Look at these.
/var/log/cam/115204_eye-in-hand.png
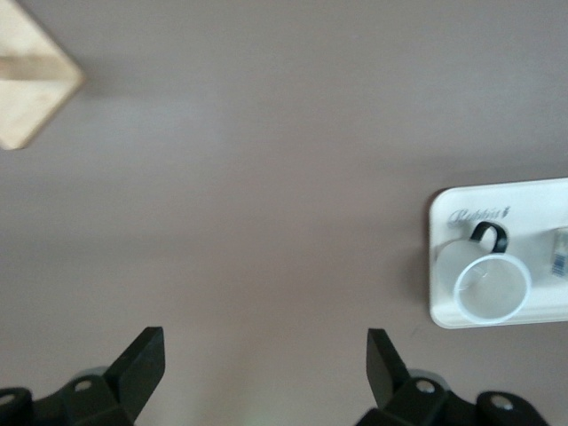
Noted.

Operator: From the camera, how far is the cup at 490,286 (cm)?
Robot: 50.1
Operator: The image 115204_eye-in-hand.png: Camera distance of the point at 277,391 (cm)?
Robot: 58.7
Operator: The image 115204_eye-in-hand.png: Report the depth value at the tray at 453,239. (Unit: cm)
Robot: 50.8
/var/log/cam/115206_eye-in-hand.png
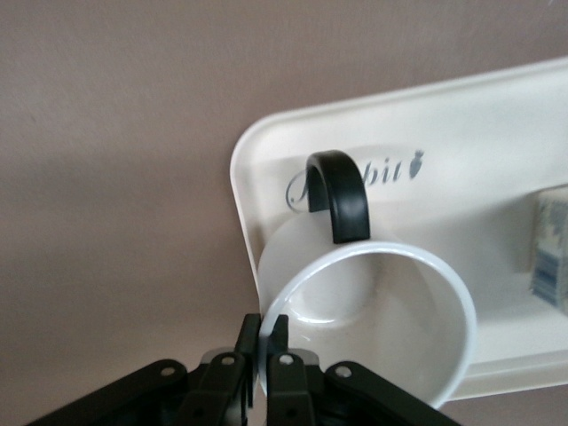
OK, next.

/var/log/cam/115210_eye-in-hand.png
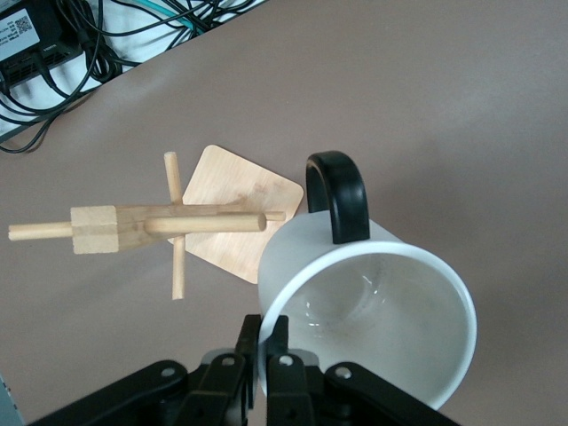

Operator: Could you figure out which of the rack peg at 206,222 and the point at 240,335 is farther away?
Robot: rack peg at 206,222
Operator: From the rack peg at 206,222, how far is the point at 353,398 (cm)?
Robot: 12.9
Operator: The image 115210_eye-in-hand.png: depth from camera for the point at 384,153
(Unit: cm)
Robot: 50.0
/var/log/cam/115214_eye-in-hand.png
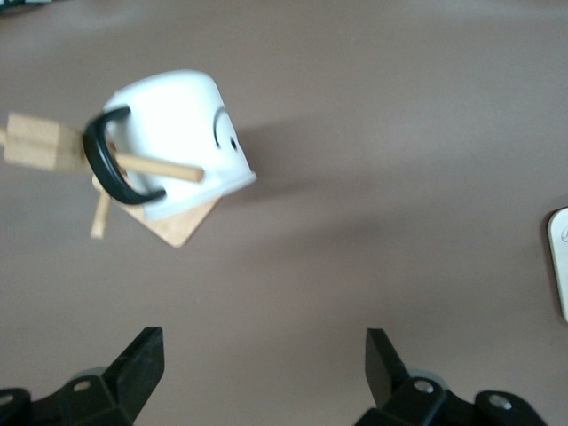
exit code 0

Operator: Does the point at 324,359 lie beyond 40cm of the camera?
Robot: Yep
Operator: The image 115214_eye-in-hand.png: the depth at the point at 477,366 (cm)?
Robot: 60.1
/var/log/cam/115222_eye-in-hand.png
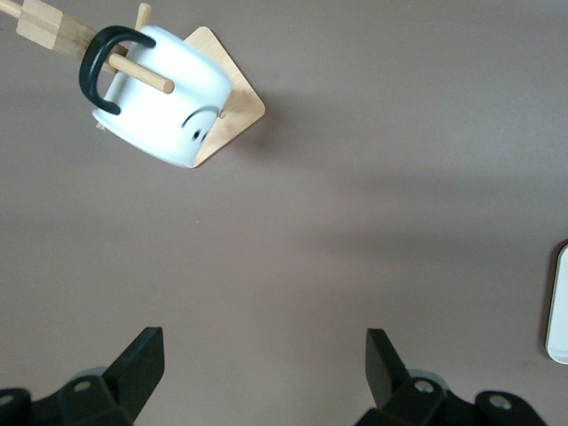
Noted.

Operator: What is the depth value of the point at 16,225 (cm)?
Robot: 60.9
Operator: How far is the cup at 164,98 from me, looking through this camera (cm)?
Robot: 25.6
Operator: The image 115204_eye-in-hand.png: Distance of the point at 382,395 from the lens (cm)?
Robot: 12.5
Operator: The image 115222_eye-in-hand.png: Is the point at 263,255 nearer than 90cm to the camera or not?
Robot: Yep
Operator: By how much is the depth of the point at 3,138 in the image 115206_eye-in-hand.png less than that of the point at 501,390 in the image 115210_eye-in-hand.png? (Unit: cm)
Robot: 29.2
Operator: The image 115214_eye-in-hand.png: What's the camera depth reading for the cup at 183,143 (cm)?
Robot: 23.1
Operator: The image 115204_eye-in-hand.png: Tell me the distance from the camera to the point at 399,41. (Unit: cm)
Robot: 45.5
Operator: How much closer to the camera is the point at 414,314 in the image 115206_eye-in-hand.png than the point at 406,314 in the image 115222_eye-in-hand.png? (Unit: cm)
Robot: 41.2
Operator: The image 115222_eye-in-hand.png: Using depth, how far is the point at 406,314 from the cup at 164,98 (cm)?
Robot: 52.4
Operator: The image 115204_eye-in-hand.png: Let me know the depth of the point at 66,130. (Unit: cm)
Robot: 50.1
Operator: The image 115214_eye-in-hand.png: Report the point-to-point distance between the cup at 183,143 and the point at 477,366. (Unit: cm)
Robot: 63.1
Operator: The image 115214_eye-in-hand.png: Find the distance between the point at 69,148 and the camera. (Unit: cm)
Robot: 20.0
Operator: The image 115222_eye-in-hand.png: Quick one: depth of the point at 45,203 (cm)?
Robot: 59.9
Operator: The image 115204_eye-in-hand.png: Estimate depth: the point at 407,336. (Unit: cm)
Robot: 55.3
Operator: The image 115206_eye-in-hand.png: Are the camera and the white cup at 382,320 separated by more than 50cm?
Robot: Nope
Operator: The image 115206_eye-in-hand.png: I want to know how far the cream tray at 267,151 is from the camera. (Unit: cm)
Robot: 20.2
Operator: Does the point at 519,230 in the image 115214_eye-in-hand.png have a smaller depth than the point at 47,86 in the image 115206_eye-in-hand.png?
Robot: Nope
